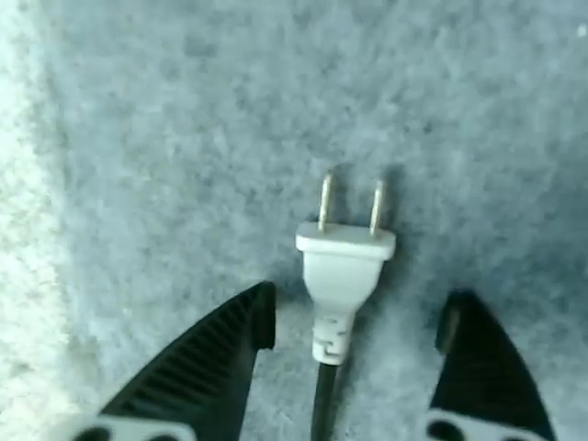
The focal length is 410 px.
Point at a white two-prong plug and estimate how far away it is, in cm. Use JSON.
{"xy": [345, 256], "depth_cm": 11.4}
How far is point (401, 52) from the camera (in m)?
0.100
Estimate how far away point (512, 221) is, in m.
0.110
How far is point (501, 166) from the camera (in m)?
0.106
